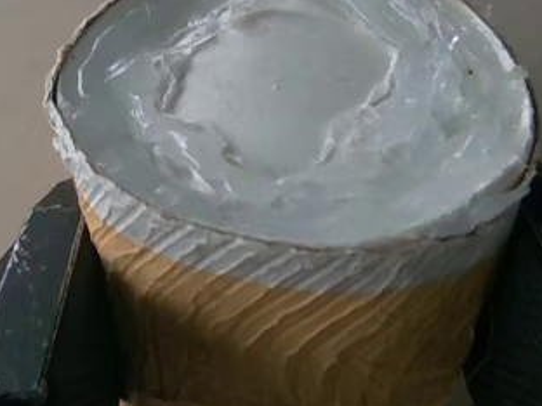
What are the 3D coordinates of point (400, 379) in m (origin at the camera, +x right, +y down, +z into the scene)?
(0.013, 0.018, 0.073)

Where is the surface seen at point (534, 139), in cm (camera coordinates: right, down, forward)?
(2.7, -0.7, 7.2)

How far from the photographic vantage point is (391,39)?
0.079 m

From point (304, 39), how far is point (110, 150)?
2.7 cm

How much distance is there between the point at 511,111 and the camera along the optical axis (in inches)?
2.89

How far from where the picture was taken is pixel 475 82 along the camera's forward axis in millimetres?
76

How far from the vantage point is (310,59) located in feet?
0.252

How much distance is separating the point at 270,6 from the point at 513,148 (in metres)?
0.032

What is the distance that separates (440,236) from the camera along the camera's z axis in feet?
0.208

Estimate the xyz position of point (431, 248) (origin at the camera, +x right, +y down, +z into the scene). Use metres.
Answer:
(0.014, 0.004, 0.063)

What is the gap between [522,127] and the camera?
2.84 inches

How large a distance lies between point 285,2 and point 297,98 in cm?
1.5

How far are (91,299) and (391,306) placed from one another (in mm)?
32

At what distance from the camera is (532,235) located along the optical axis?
76 mm

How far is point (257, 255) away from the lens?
62 millimetres

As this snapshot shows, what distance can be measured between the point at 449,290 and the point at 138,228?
3.0cm

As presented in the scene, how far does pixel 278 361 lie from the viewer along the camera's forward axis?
0.068 metres
